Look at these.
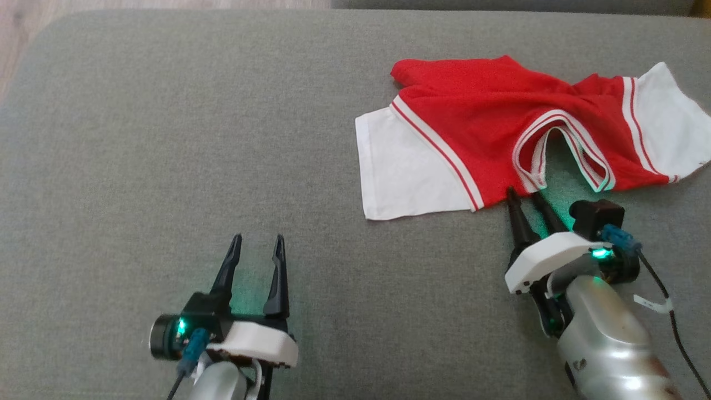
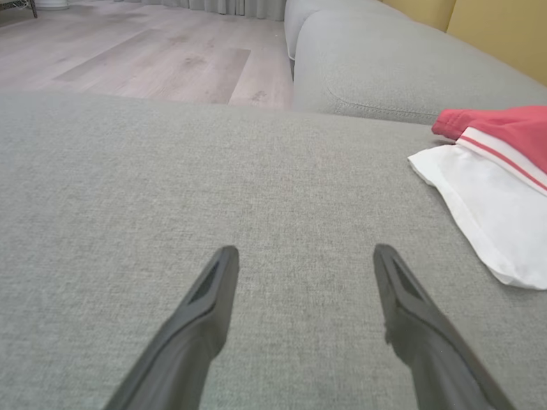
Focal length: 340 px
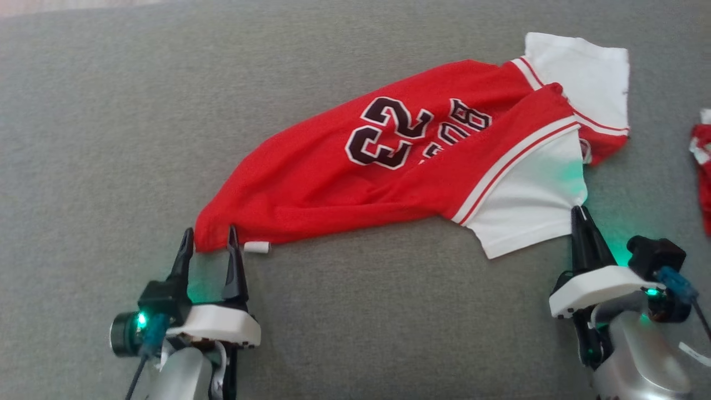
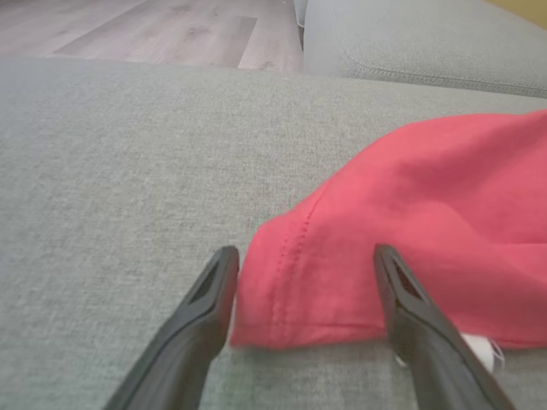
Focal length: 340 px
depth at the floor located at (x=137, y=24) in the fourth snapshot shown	180 cm.
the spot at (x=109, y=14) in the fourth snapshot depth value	193 cm.
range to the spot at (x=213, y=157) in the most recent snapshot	18 cm.
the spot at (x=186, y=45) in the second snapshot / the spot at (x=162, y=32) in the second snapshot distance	38 cm.
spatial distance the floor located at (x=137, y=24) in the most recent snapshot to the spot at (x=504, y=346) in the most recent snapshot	209 cm.
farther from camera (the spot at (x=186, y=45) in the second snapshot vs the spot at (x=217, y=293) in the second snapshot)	The spot at (x=186, y=45) in the second snapshot.
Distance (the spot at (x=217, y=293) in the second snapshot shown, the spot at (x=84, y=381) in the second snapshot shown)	8 cm.
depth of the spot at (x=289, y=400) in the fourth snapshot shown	9 cm.
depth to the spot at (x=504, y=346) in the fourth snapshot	10 cm.
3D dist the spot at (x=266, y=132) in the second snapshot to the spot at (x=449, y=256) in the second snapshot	19 cm.
